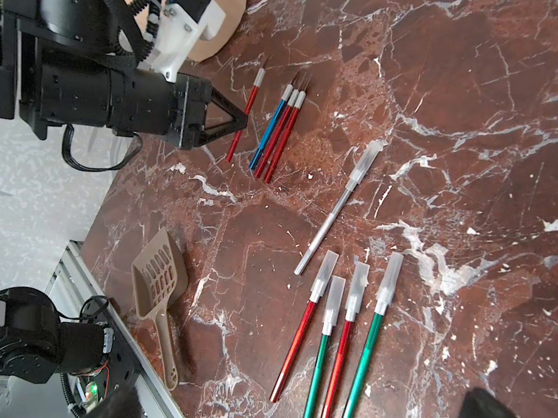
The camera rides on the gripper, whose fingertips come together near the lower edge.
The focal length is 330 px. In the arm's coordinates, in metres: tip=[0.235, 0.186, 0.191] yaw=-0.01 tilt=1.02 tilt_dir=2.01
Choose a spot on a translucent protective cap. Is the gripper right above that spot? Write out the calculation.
Translucent protective cap: pixel (331, 255)
Spot straight below the gripper: (449, 382)
Error right in the picture ≈ -0.086 m
Error up in the picture ≈ 0.099 m
Picture right, in the arm's axes = (cos(yaw), sin(yaw)) = (cos(-0.01), sin(-0.01)) = (1.000, -0.010)
Picture up, in the arm's axes = (-sin(yaw), cos(yaw)) = (0.010, 1.000)
Move = error right × picture right + error up × picture up = -0.086 × (1.000, -0.010) + 0.099 × (0.010, 1.000) = (-0.085, 0.100) m
New position = tip + move = (0.235, 0.186) + (-0.085, 0.100) = (0.150, 0.286) m
Distance to move = √((-0.085)² + 0.100²) = 0.131 m
Lined up (within 0.02 m)? 0.131 ≥ 0.02, so no
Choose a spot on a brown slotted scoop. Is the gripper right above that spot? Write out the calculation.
Brown slotted scoop: pixel (160, 275)
Spot straight below the gripper: (449, 382)
Error right in the picture ≈ -0.367 m
Error up in the picture ≈ 0.119 m
Picture right, in the arm's axes = (cos(yaw), sin(yaw)) = (cos(-0.01), sin(-0.01)) = (1.000, -0.010)
Picture up, in the arm's axes = (-sin(yaw), cos(yaw)) = (0.010, 1.000)
Move = error right × picture right + error up × picture up = -0.367 × (1.000, -0.010) + 0.119 × (0.010, 1.000) = (-0.366, 0.123) m
New position = tip + move = (0.235, 0.186) + (-0.366, 0.123) = (-0.131, 0.309) m
Distance to move = √((-0.366)² + 0.123²) = 0.386 m
Lined up (within 0.02 m)? 0.386 ≥ 0.02, so no
